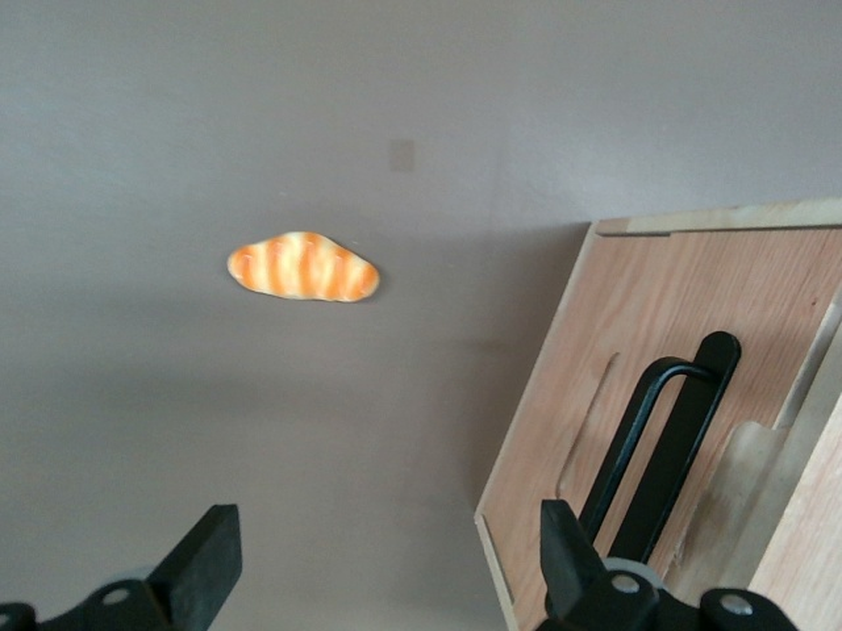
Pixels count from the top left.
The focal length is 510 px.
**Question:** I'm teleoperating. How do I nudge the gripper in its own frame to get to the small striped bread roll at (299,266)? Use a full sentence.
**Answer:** Measured from the fingertips in the gripper's frame, the small striped bread roll at (299,266) lies 9.9 cm to the left, 5.3 cm up and 31.0 cm forward.

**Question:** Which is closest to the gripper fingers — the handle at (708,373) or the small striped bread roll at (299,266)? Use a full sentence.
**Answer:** For the handle at (708,373) versus the small striped bread roll at (299,266), the item nearer the tool tip is the handle.

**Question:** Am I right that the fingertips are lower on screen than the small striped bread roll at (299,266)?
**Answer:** Yes.

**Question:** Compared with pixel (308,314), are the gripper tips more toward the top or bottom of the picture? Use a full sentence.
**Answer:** The gripper tips are closer to the bottom edge than pixel (308,314).

